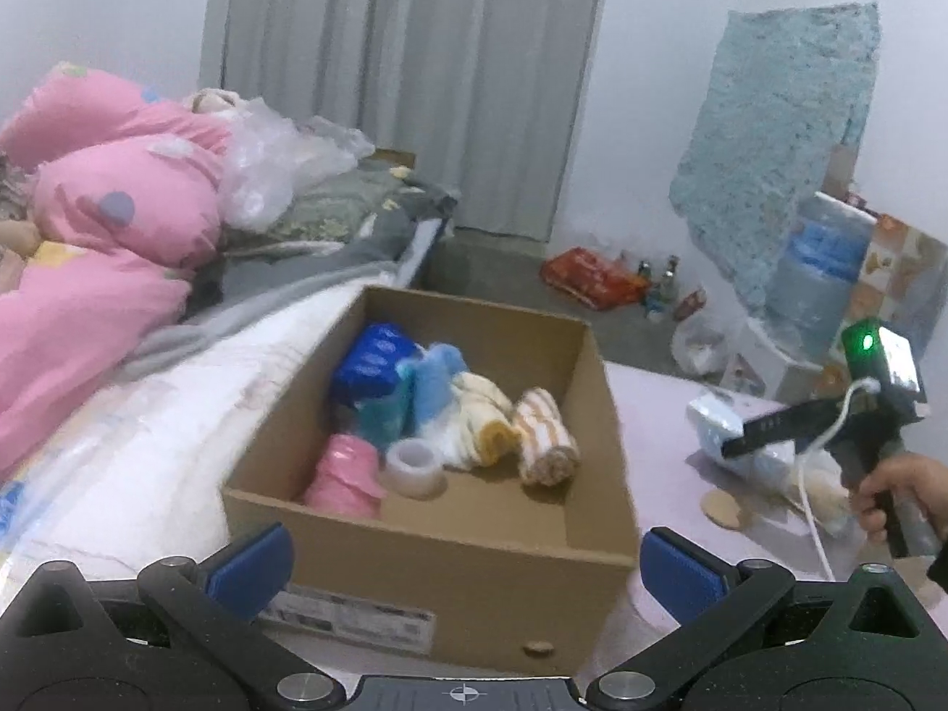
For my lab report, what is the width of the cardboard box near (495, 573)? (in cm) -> 21.9
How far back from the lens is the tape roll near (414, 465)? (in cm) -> 43.7
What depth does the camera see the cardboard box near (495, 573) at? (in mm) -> 251
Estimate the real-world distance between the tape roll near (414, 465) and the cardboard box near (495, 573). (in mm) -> 197
